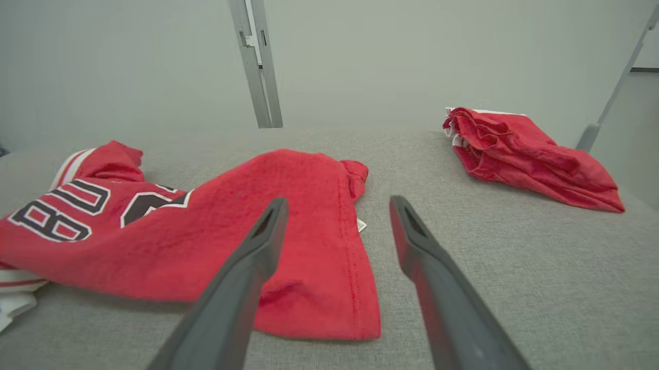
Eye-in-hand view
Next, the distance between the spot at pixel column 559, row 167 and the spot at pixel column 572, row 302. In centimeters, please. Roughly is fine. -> 14 cm
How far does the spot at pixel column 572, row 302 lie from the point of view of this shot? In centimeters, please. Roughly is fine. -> 18 cm
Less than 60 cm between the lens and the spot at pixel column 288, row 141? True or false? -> true
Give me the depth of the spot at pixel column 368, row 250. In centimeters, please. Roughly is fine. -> 22 cm
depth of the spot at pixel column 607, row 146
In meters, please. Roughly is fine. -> 0.75 m
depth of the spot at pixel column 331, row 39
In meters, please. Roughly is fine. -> 0.63 m
